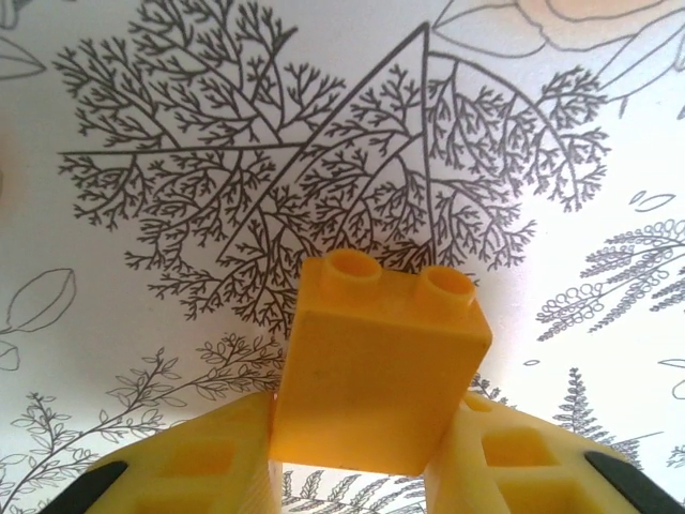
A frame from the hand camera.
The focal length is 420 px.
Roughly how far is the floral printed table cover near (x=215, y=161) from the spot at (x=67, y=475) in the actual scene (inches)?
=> Straight-line distance, the floral printed table cover near (x=215, y=161) to the spot at (x=67, y=475): 3.8 inches.
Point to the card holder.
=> I can't spot any card holder.
